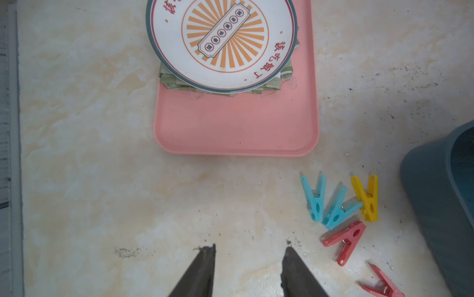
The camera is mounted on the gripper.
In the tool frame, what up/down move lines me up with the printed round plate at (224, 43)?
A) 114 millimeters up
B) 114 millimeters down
A

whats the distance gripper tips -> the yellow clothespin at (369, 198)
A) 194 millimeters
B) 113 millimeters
A

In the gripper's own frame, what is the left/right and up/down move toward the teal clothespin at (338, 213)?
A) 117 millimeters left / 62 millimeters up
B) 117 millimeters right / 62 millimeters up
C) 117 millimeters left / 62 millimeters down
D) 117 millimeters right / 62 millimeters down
D

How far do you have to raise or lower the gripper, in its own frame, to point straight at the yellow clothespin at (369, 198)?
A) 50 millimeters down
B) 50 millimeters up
A

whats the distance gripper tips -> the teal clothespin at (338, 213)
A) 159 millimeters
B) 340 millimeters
A

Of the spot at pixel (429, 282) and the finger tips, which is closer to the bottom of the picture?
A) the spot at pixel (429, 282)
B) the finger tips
A

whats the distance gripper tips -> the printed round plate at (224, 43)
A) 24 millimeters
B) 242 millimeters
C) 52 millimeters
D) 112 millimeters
B

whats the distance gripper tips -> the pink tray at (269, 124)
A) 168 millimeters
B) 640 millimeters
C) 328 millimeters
A

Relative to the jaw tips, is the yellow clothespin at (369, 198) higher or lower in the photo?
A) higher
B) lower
A

